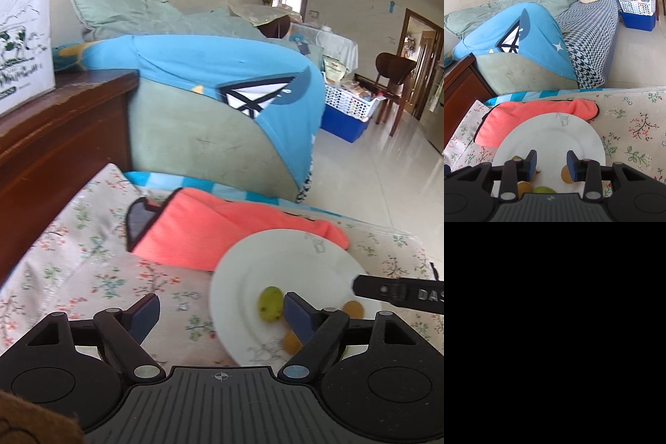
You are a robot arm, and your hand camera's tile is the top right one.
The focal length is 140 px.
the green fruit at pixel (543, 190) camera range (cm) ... 17.8
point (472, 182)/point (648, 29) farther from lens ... point (648, 29)
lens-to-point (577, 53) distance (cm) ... 38.5
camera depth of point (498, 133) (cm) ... 30.8
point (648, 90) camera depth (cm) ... 26.4
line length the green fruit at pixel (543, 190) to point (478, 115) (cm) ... 34.9
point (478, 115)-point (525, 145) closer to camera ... point (525, 145)
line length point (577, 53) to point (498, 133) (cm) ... 29.7
